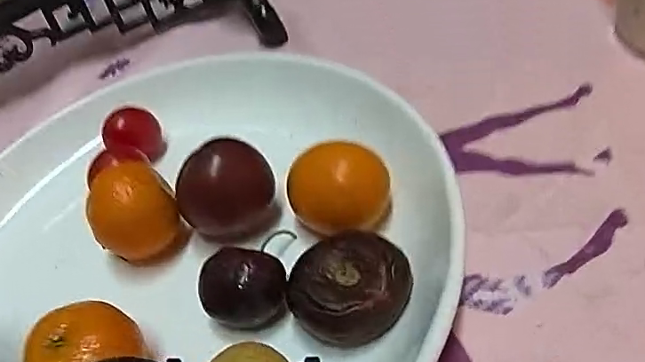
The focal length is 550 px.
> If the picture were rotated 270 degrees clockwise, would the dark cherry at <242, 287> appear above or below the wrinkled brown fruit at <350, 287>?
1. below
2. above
1
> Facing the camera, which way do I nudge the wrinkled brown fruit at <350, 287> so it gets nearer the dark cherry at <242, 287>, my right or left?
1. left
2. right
2
